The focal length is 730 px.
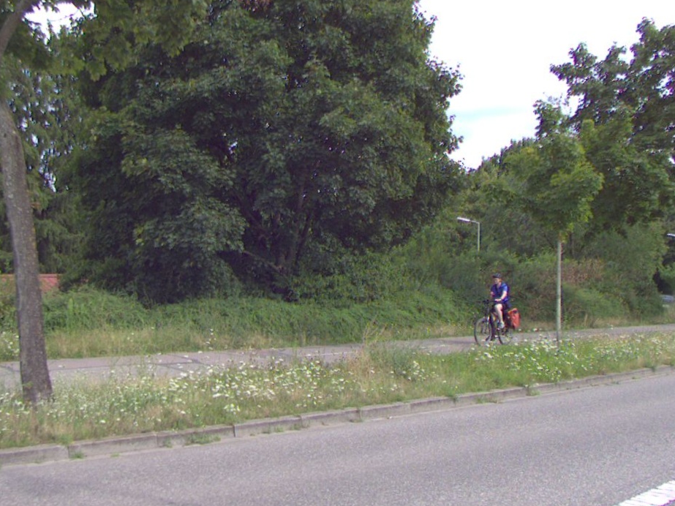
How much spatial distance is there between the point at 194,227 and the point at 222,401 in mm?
8658

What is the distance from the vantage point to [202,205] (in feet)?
56.3

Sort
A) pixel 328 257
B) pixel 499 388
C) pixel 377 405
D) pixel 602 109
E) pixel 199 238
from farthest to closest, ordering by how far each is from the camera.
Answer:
1. pixel 602 109
2. pixel 328 257
3. pixel 199 238
4. pixel 499 388
5. pixel 377 405

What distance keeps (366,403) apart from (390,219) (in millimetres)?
12896

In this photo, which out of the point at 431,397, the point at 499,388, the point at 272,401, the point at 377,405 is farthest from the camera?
the point at 499,388

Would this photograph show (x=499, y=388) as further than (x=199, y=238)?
No

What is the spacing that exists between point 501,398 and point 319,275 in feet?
32.3

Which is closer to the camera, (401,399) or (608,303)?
(401,399)

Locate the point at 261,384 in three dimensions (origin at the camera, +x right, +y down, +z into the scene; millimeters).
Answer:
(-1065, 1782, 10136)

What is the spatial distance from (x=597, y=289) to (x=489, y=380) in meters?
23.4

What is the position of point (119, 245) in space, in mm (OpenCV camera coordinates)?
(-5787, -220, 18707)

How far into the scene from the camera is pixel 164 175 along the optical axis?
16.6 m

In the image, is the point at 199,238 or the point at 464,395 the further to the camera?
the point at 199,238

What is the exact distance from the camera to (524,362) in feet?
43.6

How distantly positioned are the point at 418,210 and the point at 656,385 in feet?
34.2

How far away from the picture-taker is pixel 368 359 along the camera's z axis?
1280 cm

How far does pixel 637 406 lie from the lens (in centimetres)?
1085

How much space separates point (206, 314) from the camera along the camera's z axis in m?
16.5

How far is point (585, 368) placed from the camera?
14222 millimetres

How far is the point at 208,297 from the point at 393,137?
5855 millimetres

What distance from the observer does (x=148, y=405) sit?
26.8 feet

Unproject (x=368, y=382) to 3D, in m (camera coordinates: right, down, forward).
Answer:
(0.43, 1.79, 10.66)

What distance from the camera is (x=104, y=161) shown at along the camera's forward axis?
19.9 metres
